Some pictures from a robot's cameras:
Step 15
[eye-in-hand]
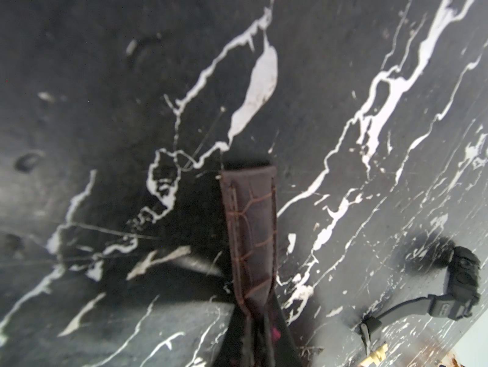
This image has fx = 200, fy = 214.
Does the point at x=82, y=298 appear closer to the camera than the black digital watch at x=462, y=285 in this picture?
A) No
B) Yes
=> B
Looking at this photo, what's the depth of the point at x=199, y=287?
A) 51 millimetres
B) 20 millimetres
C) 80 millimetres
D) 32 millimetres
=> C
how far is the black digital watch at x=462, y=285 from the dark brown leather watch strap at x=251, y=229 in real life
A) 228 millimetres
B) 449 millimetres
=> A
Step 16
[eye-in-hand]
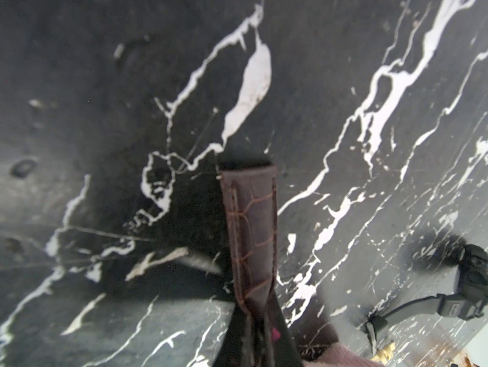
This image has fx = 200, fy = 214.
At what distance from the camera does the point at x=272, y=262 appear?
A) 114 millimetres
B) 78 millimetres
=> B
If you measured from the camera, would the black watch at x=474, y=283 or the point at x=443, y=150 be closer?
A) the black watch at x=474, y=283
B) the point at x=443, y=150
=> B
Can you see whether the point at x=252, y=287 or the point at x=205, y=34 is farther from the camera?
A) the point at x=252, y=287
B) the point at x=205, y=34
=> A
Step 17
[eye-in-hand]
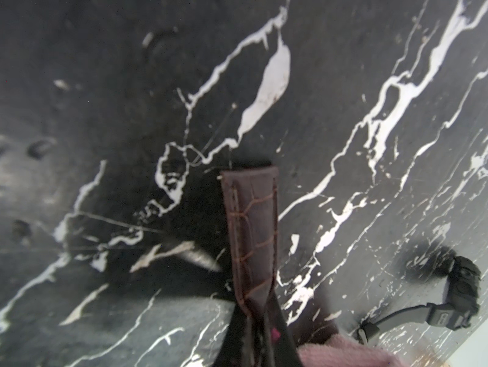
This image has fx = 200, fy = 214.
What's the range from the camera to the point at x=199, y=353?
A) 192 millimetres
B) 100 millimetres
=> B
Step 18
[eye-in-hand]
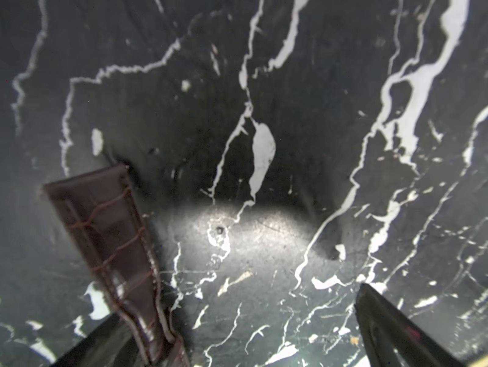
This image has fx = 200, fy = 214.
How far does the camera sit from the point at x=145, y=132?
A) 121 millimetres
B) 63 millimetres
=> B
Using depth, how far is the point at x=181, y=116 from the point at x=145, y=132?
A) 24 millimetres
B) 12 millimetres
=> B
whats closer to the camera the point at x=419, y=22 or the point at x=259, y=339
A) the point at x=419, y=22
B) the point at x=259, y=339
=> A
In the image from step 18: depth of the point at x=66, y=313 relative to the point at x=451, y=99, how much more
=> 22 millimetres
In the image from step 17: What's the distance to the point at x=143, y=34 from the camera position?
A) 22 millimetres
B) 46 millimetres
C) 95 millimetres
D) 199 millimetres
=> B
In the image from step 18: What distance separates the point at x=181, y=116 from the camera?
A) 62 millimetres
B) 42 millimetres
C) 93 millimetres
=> A
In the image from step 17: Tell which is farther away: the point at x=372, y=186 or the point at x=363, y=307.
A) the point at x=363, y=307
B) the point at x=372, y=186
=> A
